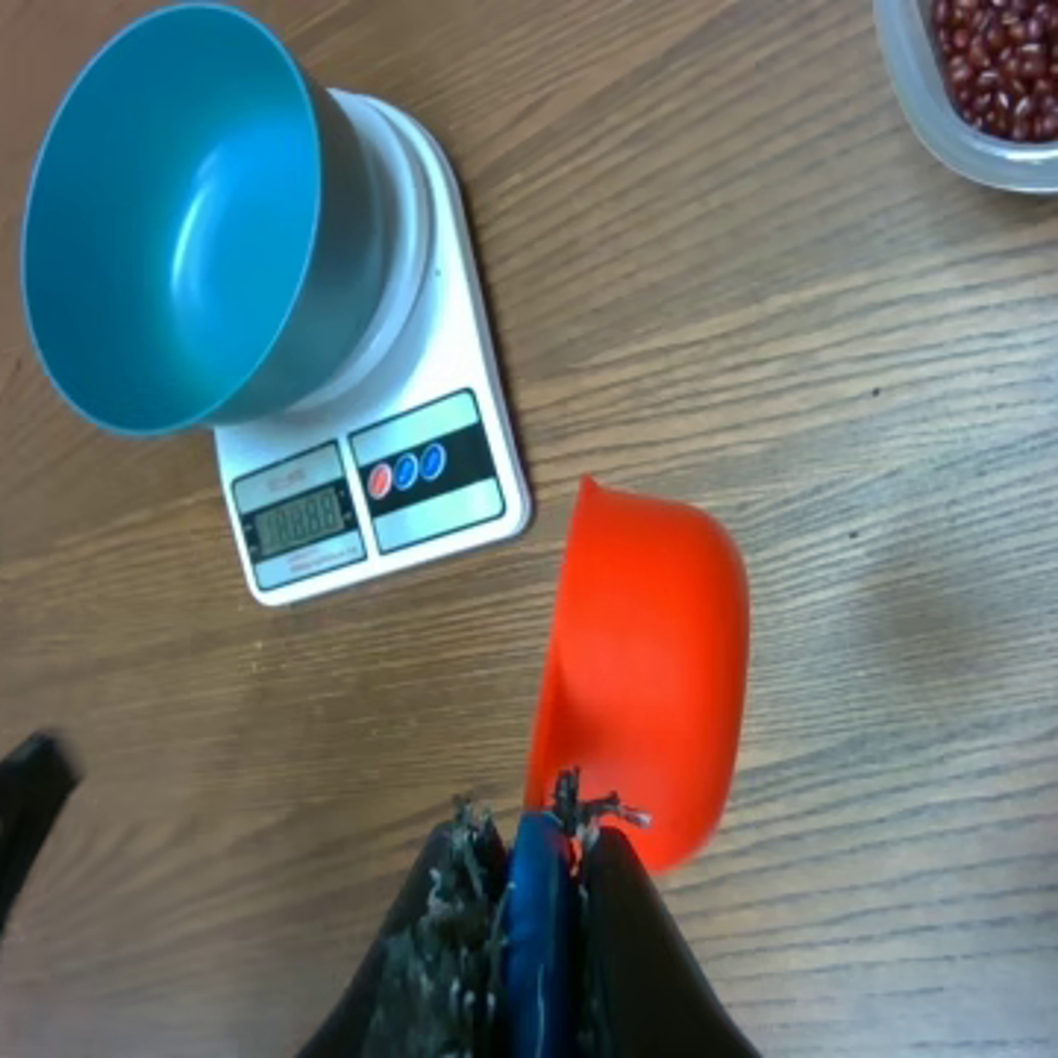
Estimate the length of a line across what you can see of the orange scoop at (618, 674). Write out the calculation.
Actual size ~ 2.9 cm
Edge pixels: (549, 663), (743, 695)
Size in the image = sqrt((743 - 549)**2 + (695 - 663)**2) = 197 px
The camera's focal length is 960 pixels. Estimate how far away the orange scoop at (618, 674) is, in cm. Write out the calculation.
Distance = focal length * actual size / size in the image = 960 * 2.9 / 197 = 14.1 cm
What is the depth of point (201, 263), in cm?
44.1
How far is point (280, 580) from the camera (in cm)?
44.3
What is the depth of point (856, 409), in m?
0.340
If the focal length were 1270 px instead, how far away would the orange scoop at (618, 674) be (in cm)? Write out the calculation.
Distance = focal length * actual size / size in the image = 1270 * 2.9 / 197 = 18.7 cm
